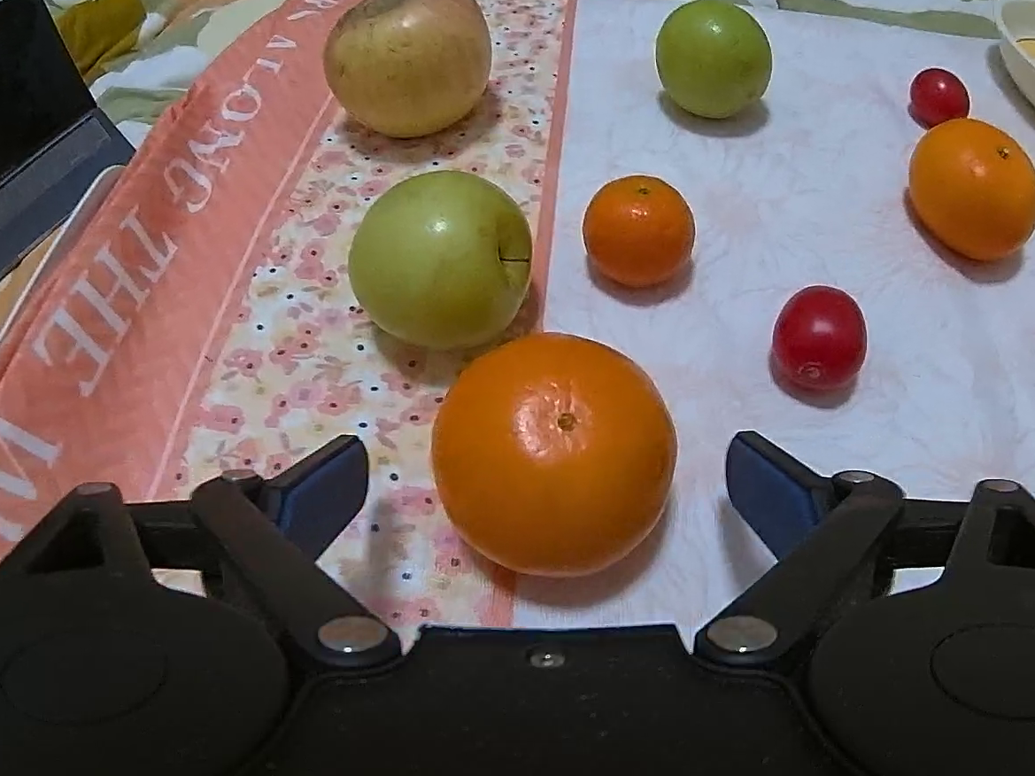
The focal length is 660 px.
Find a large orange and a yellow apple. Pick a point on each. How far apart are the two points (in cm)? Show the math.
Large orange: at (552, 453), depth ≈ 13.7 cm
Yellow apple: at (405, 53), depth ≈ 24.0 cm
Gap across the image ≈ 13.8 cm
Depth gap = 24.0 - 13.7 = 10.3 cm
Distance = sqrt(gap across the image^2 + depth gap^2) = sqrt(13.8^2 + 10.3^2) = 17.2 cm
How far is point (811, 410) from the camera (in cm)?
19.1
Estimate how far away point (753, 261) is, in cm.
23.2
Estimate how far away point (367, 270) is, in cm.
18.3
